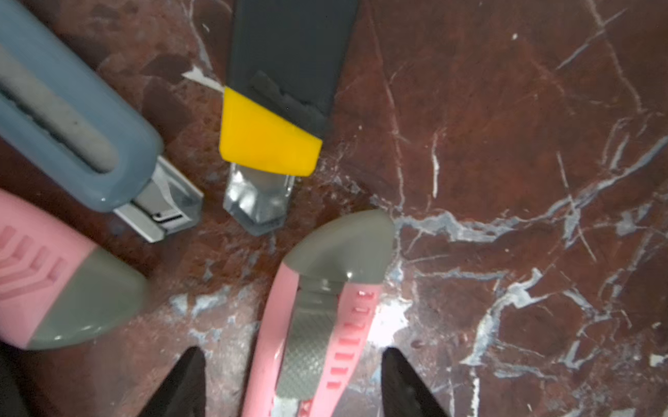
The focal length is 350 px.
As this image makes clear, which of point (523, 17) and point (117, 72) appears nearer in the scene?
point (117, 72)

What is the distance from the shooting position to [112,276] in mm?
93

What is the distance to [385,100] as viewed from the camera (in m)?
0.110

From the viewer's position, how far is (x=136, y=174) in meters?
0.088

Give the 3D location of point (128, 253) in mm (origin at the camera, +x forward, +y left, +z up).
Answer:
(104, 64, -13)

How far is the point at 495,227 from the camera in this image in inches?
5.14

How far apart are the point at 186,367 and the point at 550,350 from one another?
13.6cm

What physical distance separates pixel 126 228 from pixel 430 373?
118 mm

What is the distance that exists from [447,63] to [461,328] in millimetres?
89

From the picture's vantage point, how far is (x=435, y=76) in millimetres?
112

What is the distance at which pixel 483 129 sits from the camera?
0.120m

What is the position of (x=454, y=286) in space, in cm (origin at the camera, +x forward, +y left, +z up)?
(13.3, -4.2, -2.5)

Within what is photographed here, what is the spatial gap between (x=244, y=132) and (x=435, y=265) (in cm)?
8.0

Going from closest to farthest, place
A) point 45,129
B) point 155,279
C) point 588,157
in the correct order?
1. point 45,129
2. point 155,279
3. point 588,157

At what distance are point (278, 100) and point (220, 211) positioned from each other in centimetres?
4.0

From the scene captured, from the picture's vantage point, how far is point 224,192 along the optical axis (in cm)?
10.6

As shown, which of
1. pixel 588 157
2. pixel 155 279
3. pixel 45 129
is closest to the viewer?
pixel 45 129

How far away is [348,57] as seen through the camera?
0.104 metres

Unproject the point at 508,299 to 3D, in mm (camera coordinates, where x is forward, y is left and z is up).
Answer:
(140, -63, -30)

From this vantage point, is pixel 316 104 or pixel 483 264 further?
pixel 483 264

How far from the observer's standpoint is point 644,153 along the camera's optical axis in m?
0.136
